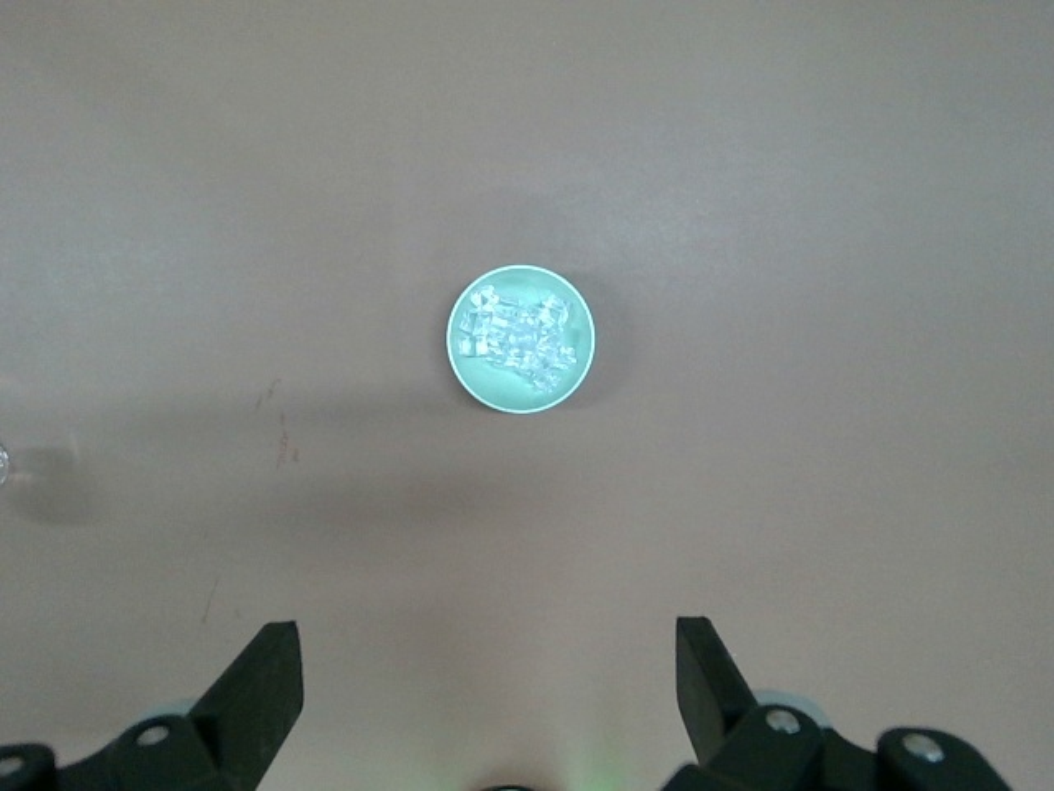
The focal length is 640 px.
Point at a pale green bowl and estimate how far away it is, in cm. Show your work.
Location: (491, 386)
Edges: (447, 339), (593, 339)
Apparent size = 593 - 447 = 146 px
True size ≈ 13.5 cm
Distance from the camera = focal length * true size / apparent size = 640 * 13.5 / 146 = 59.2 cm
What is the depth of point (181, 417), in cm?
65.2
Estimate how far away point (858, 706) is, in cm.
69.3
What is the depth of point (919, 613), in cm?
67.3
